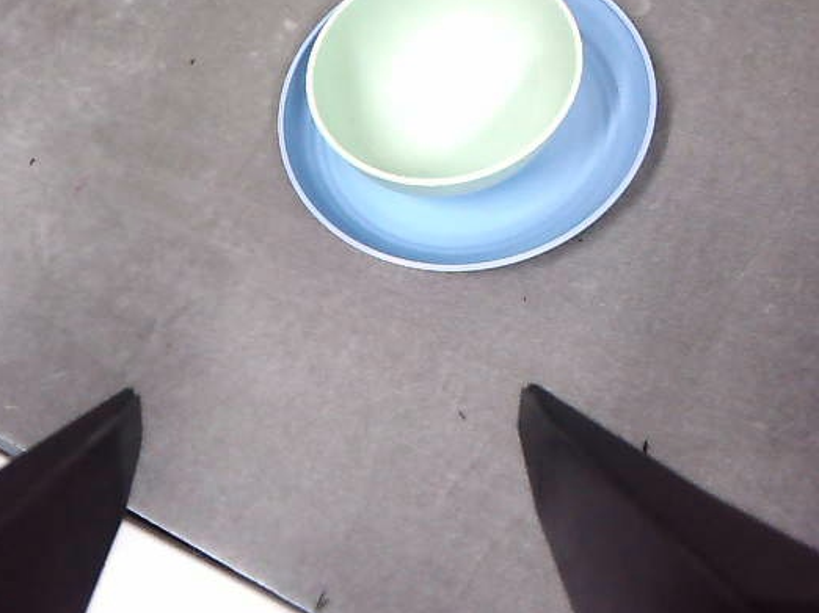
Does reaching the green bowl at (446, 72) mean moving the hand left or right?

Right

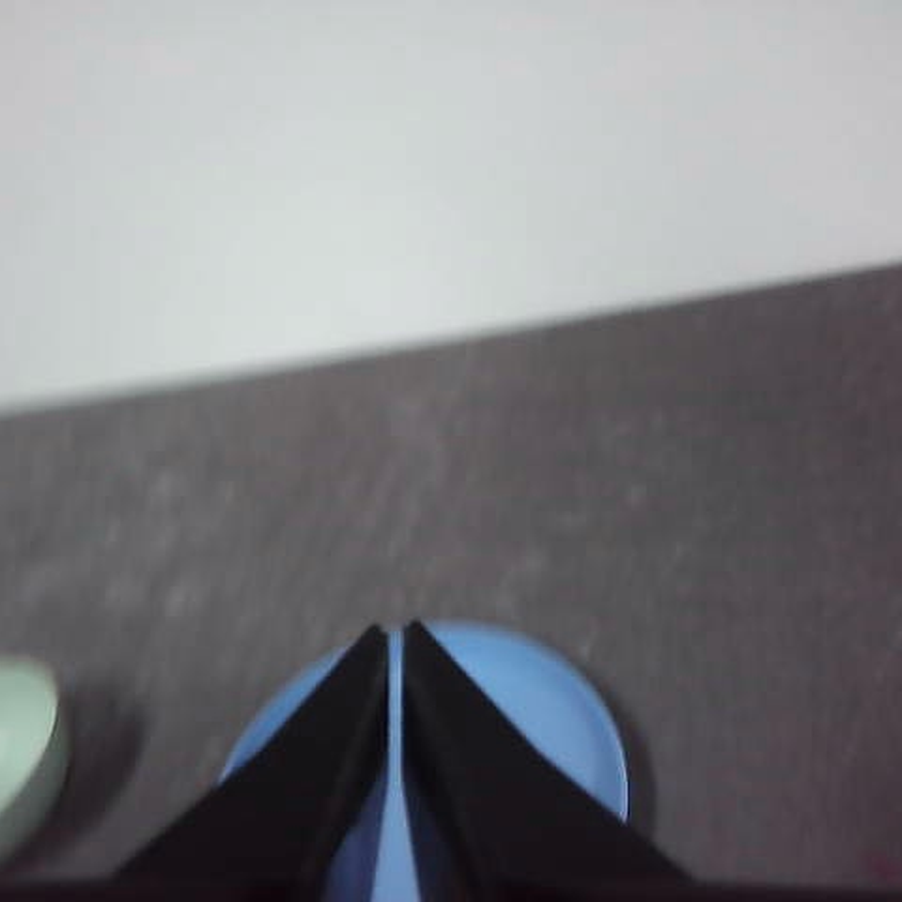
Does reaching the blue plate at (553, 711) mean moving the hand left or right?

Right

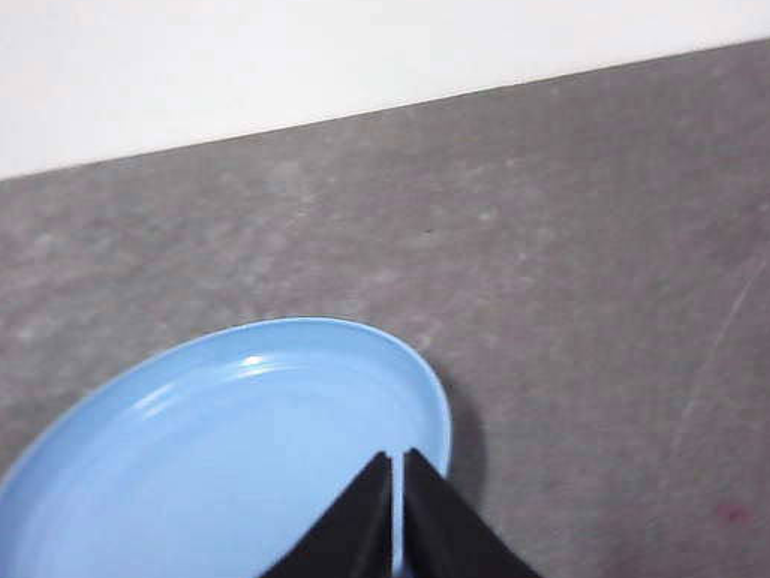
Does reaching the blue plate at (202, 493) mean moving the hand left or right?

Left

